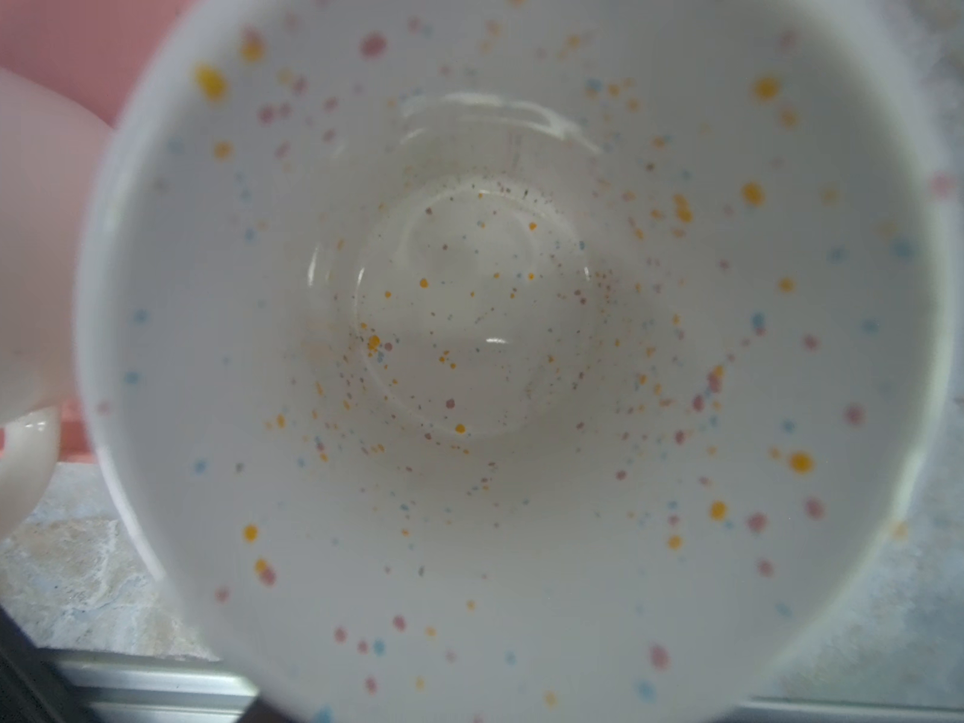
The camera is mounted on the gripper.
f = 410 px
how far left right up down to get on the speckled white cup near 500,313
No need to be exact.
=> Move the gripper 2 cm right and 5 cm up.
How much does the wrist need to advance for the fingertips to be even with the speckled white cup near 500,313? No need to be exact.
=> About 5 cm, forward only.
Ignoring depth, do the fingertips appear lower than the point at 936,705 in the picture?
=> No.
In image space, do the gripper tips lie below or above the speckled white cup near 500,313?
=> In the camera image, the gripper tips are below the speckled white cup near 500,313.
